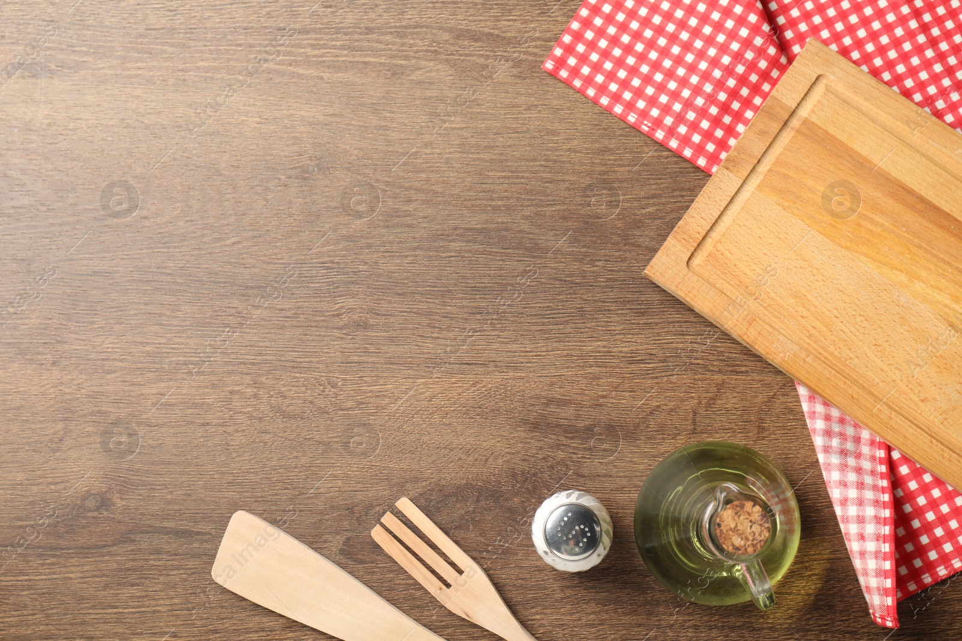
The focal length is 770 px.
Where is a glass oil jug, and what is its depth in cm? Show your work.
Position in the image: (718, 524)
Endpoints: (662, 461), (774, 605)
Apparent size = √((774 - 662)² + (605 - 461)²) = 182 px
Actual size ≈ 11.7 cm
Depth = focal length · actual size / apparent size = 770 · 11.7 / 182 = 49.5 cm
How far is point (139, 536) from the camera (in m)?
0.580
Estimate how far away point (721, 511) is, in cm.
47.8
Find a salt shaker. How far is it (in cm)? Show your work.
Position in the image: (572, 530)
Endpoints: (551, 496), (593, 566)
Apparent size = √((593 - 551)² + (566 - 496)²) = 82 px
Actual size ≈ 5.5 cm
Depth = focal length · actual size / apparent size = 770 · 5.5 / 82 = 51.6 cm
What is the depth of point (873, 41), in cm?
54.3
